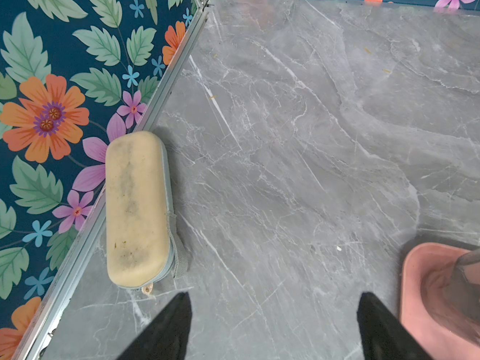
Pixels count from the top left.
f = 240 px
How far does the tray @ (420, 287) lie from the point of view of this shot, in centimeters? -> It's 25.8 cm away.
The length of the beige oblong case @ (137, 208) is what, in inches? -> Best guess, 7.0 in.
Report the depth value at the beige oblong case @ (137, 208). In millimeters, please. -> Roughly 277 mm.
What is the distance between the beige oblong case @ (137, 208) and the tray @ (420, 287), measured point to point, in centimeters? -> About 32.2 cm, straight-line.
